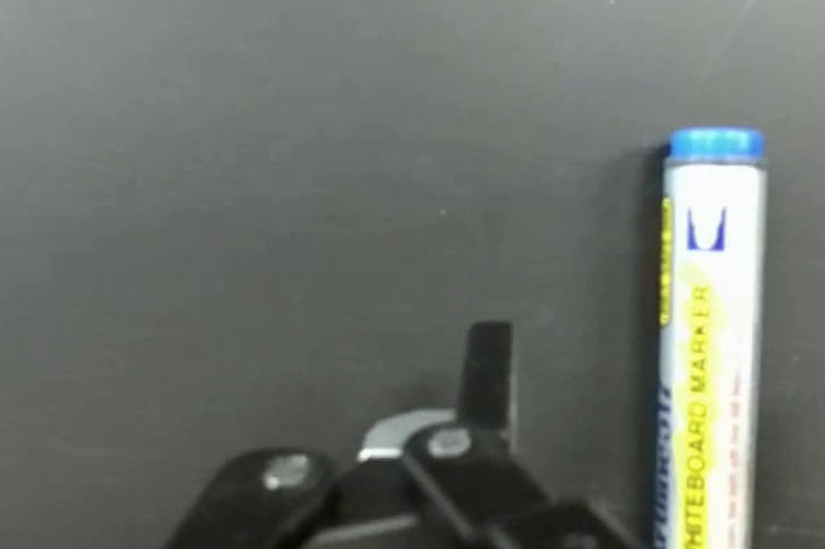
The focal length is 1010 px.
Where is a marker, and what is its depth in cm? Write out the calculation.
Location: (713, 190)
Opposite edges: (660, 357), (757, 360)
Size in pixels = sqrt((757 - 660)**2 + (360 - 357)**2) = 97 px
Actual size ~ 1.7 cm
Distance = focal length * actual size / size in pixels = 1010 * 1.7 / 97 = 17.7 cm
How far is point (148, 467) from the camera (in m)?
0.18
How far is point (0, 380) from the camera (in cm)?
17.5
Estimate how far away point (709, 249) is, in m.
0.18
